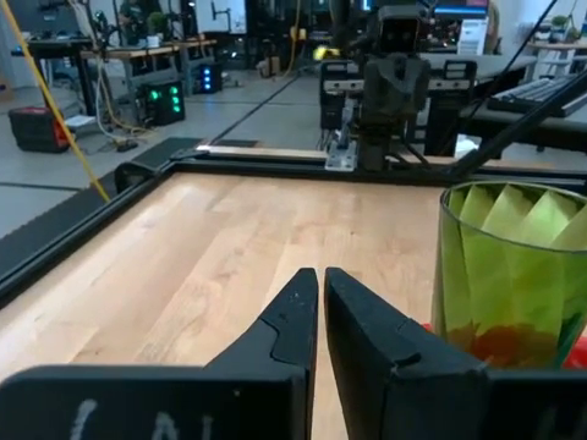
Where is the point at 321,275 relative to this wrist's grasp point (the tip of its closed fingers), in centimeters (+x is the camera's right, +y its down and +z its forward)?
(2.3, 4.1, 32.8)

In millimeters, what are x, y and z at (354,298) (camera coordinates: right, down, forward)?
(13, 17, 84)

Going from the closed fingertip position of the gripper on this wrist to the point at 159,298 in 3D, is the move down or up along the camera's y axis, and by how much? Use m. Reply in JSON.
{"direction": "down", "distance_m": 0.061}

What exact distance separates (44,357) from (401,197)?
0.513 m

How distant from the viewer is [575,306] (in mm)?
192

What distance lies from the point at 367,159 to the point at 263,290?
1.186 ft

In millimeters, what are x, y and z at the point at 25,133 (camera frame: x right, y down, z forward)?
(-2557, -821, 3677)

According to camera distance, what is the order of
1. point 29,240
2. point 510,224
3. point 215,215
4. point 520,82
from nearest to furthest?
1. point 510,224
2. point 215,215
3. point 520,82
4. point 29,240

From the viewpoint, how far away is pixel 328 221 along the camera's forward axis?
55.7cm

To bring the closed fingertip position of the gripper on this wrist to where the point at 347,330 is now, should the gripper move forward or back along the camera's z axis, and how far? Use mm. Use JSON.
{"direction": "back", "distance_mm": 32}

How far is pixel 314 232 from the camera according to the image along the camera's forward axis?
20.77 inches

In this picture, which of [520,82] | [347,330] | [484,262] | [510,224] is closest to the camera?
[347,330]

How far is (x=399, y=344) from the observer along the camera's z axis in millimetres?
65

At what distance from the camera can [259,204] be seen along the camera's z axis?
0.611 metres

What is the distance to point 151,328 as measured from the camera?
0.359 m

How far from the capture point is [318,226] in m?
0.542

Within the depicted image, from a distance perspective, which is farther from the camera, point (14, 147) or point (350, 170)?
point (14, 147)

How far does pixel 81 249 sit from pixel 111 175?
2943 mm

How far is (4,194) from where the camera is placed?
285.7cm

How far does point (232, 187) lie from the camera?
2.211 ft

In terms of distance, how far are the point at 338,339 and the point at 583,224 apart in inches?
8.12

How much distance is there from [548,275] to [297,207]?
1.423 ft

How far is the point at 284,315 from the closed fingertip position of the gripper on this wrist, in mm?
34

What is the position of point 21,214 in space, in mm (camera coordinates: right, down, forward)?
(-1804, -36, 2554)

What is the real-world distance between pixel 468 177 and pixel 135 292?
546mm

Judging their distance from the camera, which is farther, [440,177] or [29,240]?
[29,240]

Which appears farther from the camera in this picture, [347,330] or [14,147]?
[14,147]
